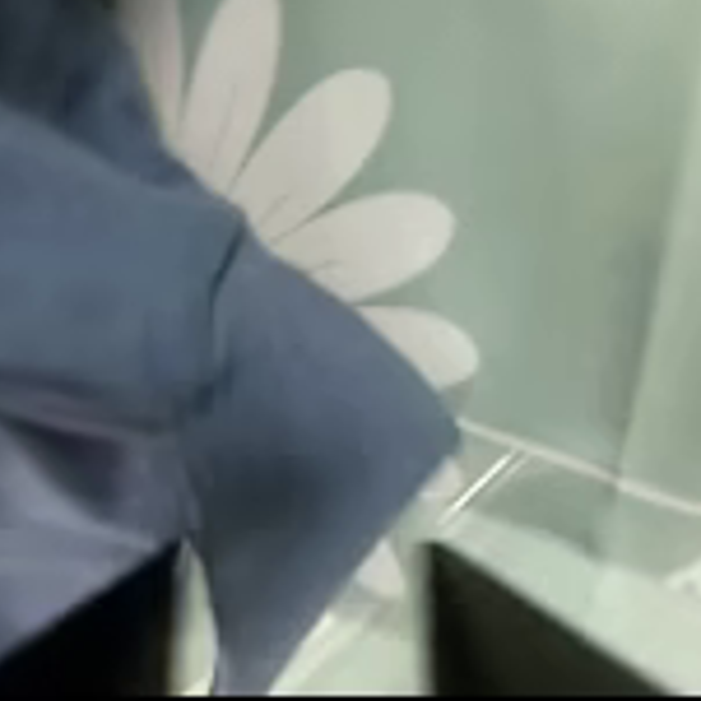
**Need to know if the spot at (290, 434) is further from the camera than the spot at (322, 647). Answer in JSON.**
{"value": false}

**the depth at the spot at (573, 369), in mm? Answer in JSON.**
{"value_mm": 145}

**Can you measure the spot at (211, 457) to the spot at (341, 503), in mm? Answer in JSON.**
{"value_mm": 22}

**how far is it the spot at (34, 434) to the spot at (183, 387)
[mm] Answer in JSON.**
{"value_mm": 25}

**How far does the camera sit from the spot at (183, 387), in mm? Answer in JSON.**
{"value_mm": 160}

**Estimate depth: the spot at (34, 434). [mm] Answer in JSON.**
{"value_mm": 164}

